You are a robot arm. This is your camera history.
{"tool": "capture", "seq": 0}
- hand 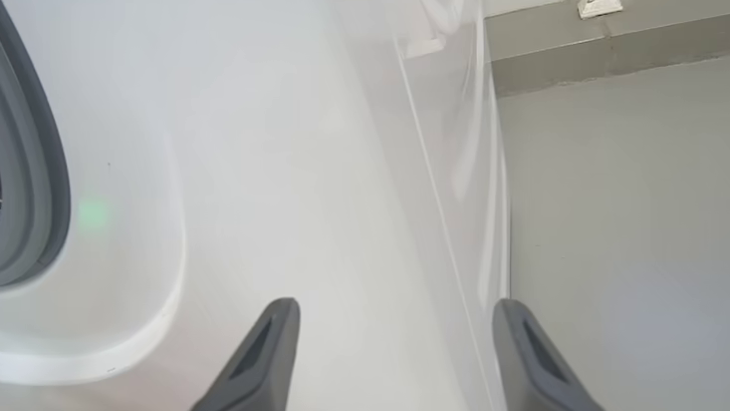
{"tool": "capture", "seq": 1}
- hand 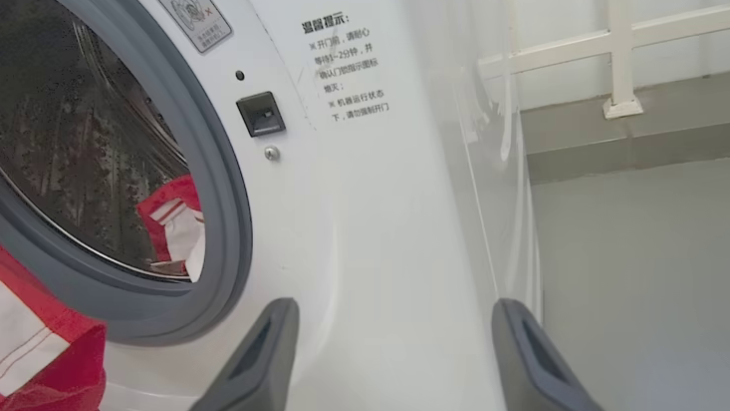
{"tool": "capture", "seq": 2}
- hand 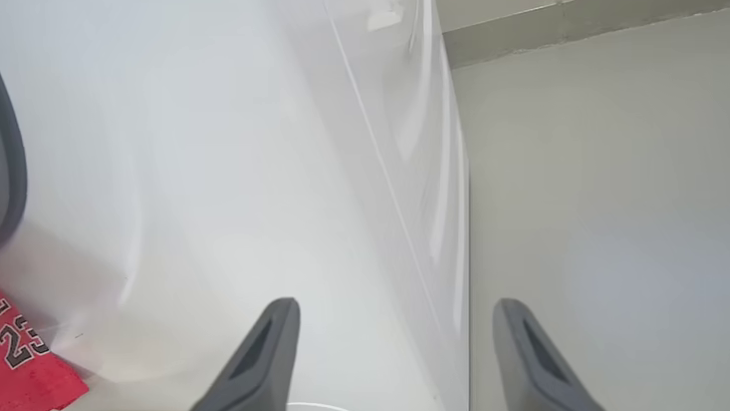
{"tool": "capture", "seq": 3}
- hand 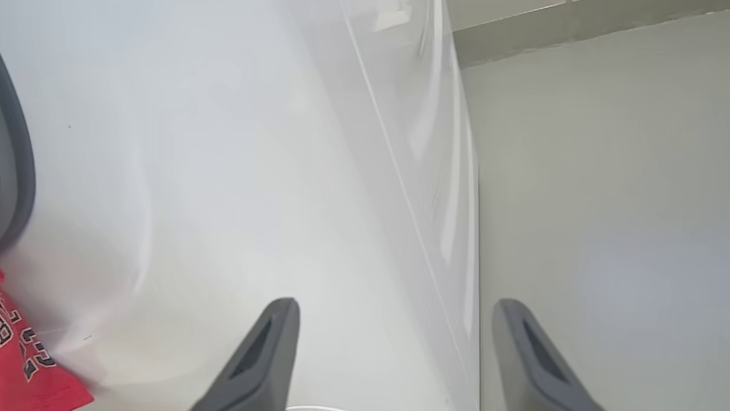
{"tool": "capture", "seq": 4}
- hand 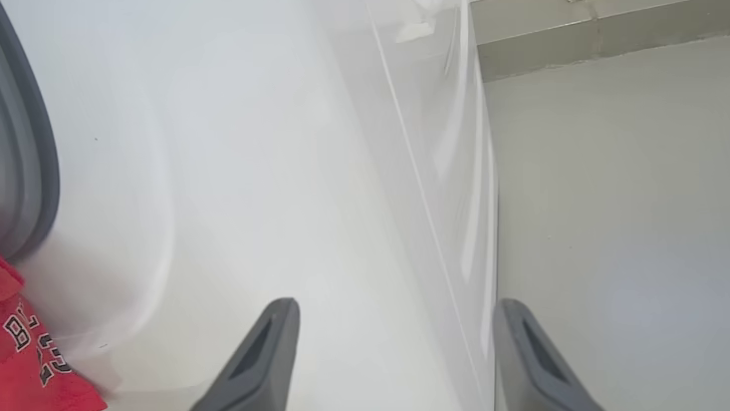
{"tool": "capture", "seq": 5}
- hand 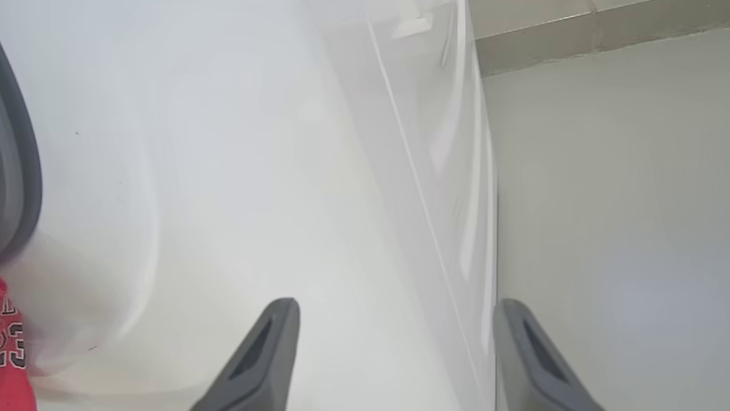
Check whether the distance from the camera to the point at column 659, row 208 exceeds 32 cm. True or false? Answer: true
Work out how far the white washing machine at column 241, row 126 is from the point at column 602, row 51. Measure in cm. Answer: approximately 75.7 cm
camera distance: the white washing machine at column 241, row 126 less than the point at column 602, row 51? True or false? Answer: true
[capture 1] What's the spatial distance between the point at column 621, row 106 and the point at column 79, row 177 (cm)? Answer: approximately 88.2 cm
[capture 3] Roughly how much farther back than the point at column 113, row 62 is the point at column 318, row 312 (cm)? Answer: approximately 7.0 cm
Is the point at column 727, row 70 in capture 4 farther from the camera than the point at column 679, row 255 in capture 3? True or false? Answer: true
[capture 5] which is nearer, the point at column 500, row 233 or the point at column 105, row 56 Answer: the point at column 105, row 56
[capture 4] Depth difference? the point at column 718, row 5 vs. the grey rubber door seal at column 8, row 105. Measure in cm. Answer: approximately 48.6 cm
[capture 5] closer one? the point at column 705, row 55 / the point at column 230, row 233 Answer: the point at column 230, row 233
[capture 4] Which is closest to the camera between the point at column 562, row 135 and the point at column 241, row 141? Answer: the point at column 241, row 141
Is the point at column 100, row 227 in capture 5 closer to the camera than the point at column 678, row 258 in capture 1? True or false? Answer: true
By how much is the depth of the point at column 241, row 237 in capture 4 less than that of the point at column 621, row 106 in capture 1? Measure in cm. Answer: 69.5 cm
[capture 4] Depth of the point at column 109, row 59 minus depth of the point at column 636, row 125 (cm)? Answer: approximately -45.7 cm
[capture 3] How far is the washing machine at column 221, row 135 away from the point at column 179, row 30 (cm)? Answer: approximately 3.8 cm
